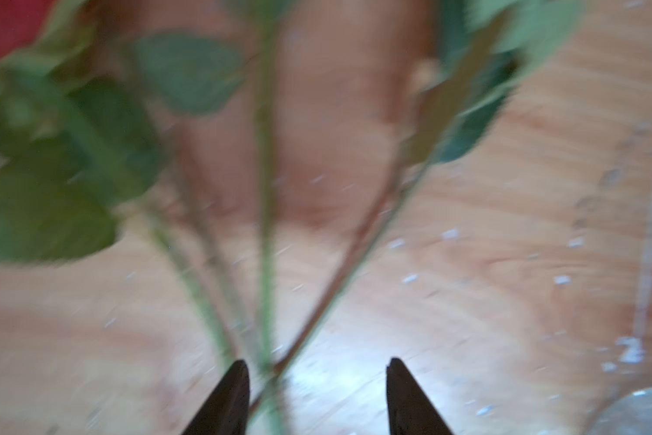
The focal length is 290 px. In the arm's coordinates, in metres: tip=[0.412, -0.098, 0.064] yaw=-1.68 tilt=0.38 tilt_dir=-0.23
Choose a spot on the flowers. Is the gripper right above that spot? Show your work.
Flowers: at (265, 182)
Spot straight below the gripper: (306, 307)
Error right in the image ≈ -0.019 m
Error up in the image ≈ 0.057 m
Image right, in the arm's axes = (cos(yaw), sin(yaw)) = (cos(-1.68), sin(-1.68)) = (-0.109, -0.994)
Image up, in the arm's axes = (-sin(yaw), cos(yaw)) = (0.994, -0.109)
Move = error right * image right + error up * image up = -0.019 * (-0.109, -0.994) + 0.057 * (0.994, -0.109) = (0.059, 0.013) m
Target = tip + move = (0.412, -0.098) + (0.059, 0.013) = (0.471, -0.085) m
Distance to move = sqrt(0.059^2 + 0.013^2) = 0.060 m
Lined up (within 0.02 m)? 0.060 >= 0.02, so no
